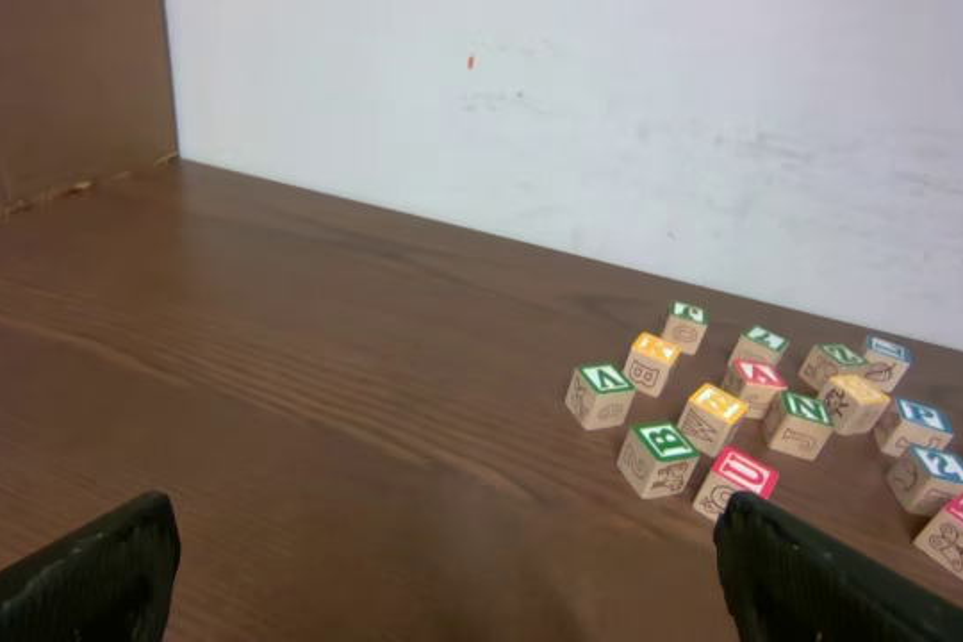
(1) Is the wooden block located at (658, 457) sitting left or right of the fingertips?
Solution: right
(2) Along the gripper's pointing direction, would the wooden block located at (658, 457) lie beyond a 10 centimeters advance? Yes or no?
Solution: yes
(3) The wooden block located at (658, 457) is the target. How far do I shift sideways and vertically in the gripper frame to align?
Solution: 12.0 centimeters to the right, 13.6 centimeters down
